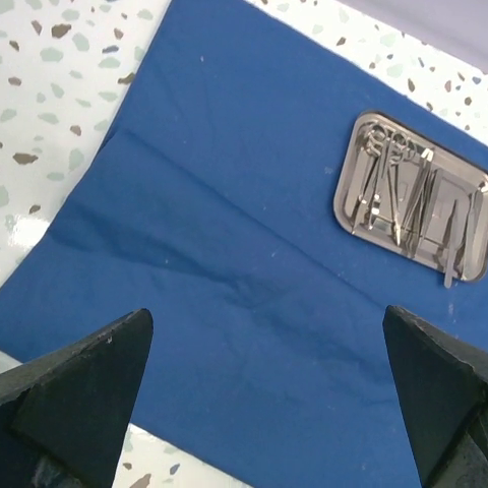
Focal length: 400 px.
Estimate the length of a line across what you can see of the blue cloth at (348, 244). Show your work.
True span ≈ 50.0 cm
Edge pixels: (215, 464), (428, 113)
Span in the image = √((428 - 215)² + (464 - 113)²) = 411 px
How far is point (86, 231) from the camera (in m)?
0.368
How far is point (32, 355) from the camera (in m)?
0.343
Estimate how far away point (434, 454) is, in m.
0.101
